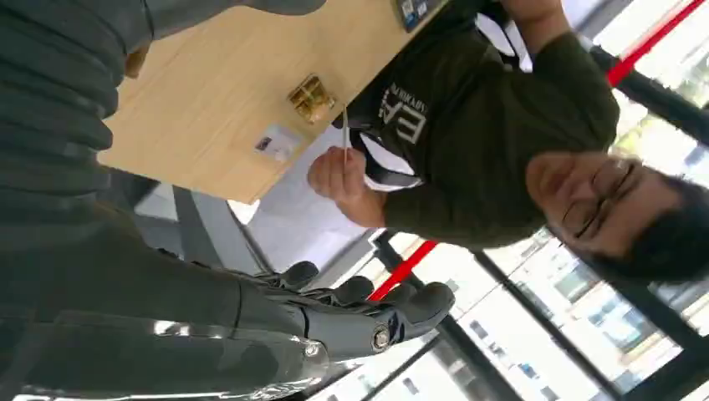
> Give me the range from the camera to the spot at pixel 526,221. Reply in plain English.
Seen from the camera, the spot at pixel 526,221 lies at a depth of 0.75 m.
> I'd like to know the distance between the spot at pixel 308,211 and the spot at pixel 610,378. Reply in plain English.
From the spot at pixel 308,211 to the spot at pixel 610,378 it is 2.79 m.
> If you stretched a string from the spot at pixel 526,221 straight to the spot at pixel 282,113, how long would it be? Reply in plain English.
The actual distance between the spot at pixel 526,221 and the spot at pixel 282,113 is close to 0.54 m.
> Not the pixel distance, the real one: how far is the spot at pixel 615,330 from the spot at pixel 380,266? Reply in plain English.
The distance from the spot at pixel 615,330 to the spot at pixel 380,266 is 2.15 m.
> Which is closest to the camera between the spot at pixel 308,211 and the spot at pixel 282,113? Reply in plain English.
Between the spot at pixel 308,211 and the spot at pixel 282,113, the lens is nearest to the spot at pixel 282,113.
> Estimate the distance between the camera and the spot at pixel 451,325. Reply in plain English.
From the viewpoint of this photo, the spot at pixel 451,325 is 3.47 m away.
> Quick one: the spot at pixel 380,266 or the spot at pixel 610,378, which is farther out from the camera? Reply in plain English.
Ranking the spot at pixel 610,378 and the spot at pixel 380,266 by depth, the farther comes out as the spot at pixel 380,266.
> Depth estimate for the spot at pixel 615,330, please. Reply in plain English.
The picture puts the spot at pixel 615,330 at a depth of 3.00 m.
